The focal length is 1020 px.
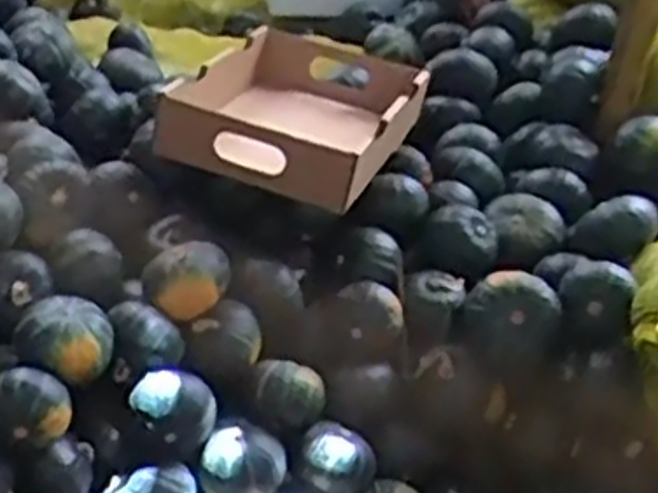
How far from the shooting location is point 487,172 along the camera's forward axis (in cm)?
114.9

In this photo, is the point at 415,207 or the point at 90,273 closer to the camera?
the point at 90,273

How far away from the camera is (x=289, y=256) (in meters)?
1.116

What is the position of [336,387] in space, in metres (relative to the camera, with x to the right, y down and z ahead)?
(0.007, 0.136, 0.987)

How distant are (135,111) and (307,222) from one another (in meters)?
0.274

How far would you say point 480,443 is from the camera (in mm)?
1015

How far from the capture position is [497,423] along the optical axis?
1.018 m

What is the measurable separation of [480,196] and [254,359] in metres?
0.327

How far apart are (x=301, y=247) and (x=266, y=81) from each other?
0.257 metres

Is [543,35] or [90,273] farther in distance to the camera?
[543,35]

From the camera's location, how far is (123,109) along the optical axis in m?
1.193

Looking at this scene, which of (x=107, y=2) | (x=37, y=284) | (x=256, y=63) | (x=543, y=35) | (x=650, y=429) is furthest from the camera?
(x=107, y=2)

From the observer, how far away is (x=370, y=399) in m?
0.988

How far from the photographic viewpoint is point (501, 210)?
1.118m

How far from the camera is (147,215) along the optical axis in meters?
1.030

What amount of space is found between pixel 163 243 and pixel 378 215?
0.224m

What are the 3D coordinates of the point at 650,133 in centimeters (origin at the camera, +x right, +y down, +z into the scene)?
(37.0, -13.1, 122.5)

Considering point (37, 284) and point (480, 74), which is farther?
point (480, 74)

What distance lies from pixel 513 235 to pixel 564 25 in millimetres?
462

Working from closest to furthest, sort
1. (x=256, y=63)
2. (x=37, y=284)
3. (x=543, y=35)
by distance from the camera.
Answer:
(x=37, y=284) < (x=256, y=63) < (x=543, y=35)

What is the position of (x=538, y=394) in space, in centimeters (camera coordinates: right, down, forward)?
(20.2, 14.3, 101.2)

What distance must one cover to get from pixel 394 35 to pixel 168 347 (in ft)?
2.416

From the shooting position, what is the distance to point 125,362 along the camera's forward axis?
918 mm
